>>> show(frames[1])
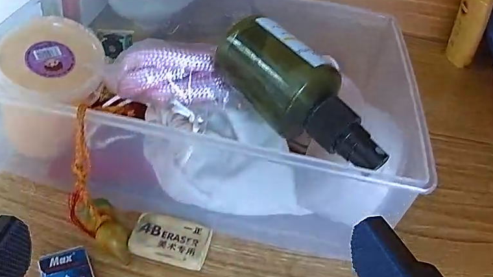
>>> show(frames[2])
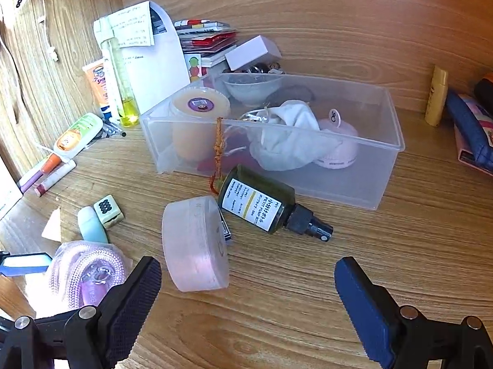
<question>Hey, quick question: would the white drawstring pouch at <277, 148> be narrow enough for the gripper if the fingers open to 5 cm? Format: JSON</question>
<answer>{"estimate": false}</answer>
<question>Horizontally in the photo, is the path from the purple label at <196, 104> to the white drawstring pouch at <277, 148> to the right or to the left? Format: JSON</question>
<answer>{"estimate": "right"}</answer>
